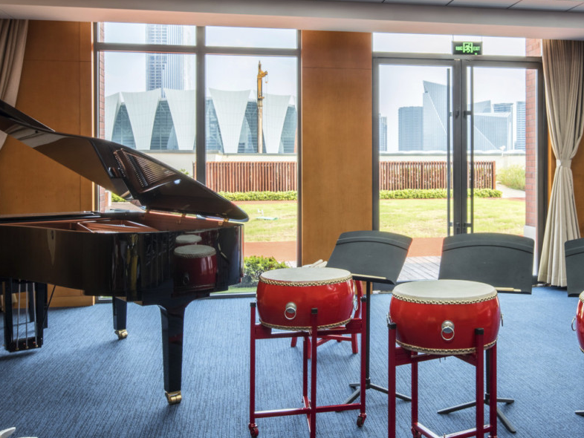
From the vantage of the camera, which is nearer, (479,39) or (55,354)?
(55,354)

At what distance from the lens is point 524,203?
673cm

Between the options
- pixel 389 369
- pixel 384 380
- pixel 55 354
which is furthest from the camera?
pixel 55 354

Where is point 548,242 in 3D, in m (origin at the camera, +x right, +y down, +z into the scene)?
(2.78, 0.26, 6.48)

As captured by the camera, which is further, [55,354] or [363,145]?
[363,145]

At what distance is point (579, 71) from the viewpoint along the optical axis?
6274mm

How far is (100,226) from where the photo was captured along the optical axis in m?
4.82

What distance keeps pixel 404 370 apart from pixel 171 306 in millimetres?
1597

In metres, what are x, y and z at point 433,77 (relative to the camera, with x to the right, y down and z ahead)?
(1.52, -1.52, 6.44)

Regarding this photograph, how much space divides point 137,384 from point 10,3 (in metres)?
3.15

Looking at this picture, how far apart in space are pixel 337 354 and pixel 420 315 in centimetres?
197

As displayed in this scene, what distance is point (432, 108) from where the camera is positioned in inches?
254

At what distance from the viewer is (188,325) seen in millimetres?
5535

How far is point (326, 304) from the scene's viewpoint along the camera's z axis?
10.4ft

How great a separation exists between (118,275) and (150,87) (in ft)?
11.2

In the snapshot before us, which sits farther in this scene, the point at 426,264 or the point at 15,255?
the point at 426,264

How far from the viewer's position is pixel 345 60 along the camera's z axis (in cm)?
626

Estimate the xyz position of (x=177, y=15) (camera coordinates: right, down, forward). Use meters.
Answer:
(-0.96, -1.73, 5.32)

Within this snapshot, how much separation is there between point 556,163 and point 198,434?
4.88 metres

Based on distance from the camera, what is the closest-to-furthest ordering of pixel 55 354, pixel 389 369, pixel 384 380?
1. pixel 389 369
2. pixel 384 380
3. pixel 55 354

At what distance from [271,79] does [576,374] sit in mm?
4017

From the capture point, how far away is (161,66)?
20.9ft

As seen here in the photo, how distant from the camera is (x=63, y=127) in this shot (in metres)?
6.26
